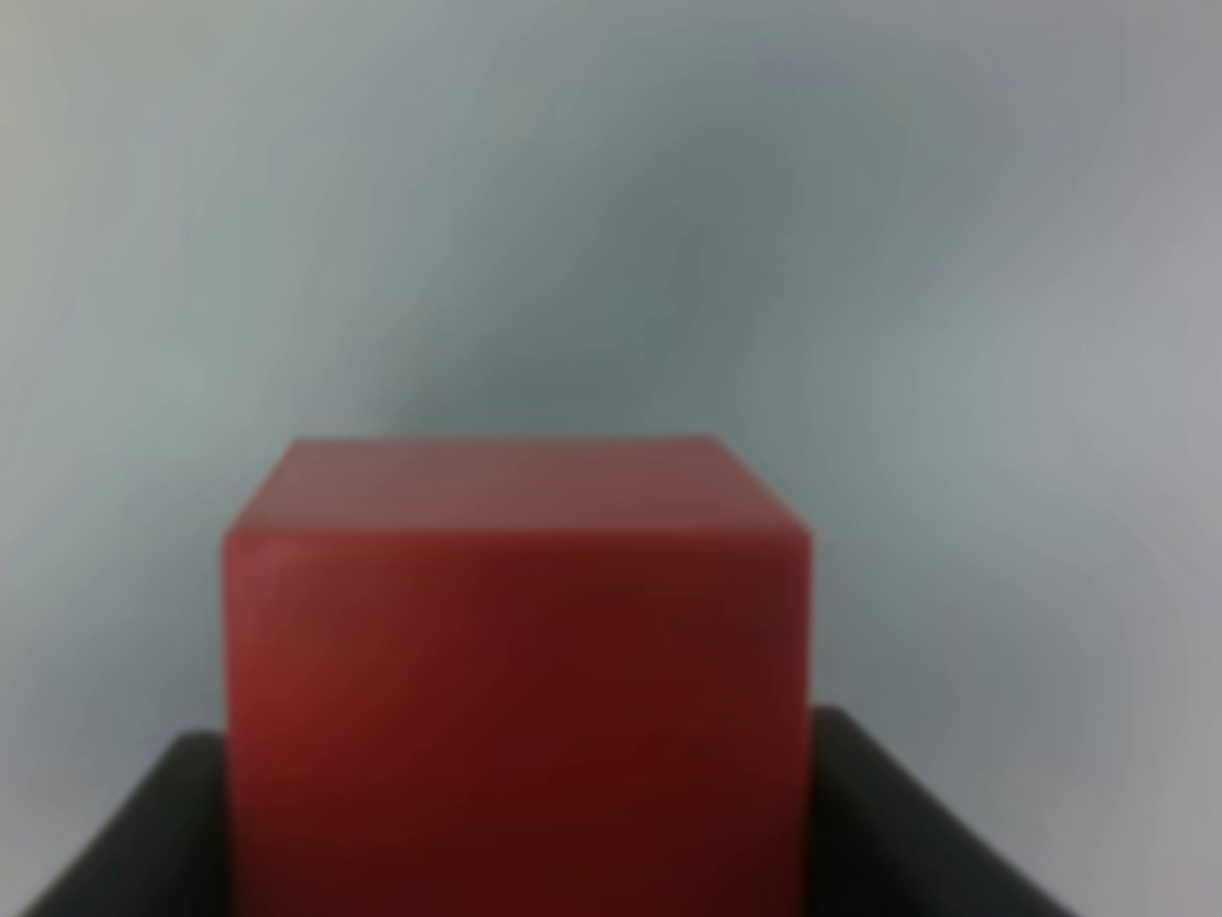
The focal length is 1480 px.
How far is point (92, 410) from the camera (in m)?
0.184
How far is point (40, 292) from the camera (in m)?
0.181
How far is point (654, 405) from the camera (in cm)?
19.9
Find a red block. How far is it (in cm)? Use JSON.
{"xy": [521, 656], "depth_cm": 10.0}
